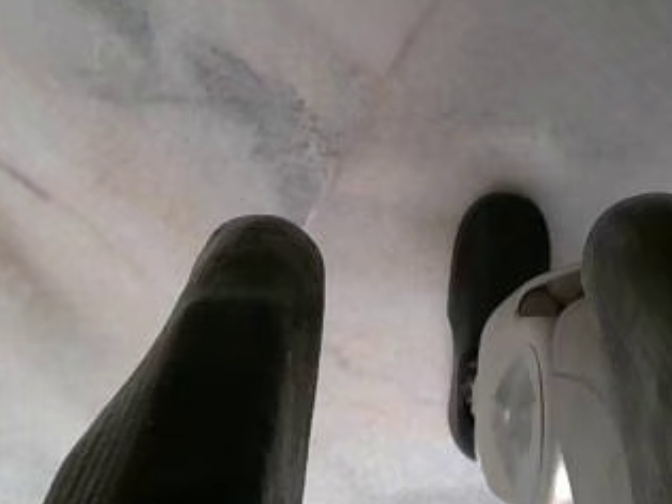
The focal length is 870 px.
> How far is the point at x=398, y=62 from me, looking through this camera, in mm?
612 mm
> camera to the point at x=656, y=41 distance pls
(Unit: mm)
593 mm
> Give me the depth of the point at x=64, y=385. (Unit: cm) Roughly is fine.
68 cm
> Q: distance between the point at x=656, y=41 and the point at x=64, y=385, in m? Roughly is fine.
0.51 m
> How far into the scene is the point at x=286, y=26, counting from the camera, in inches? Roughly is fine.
24 in
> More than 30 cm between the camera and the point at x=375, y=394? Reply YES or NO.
YES
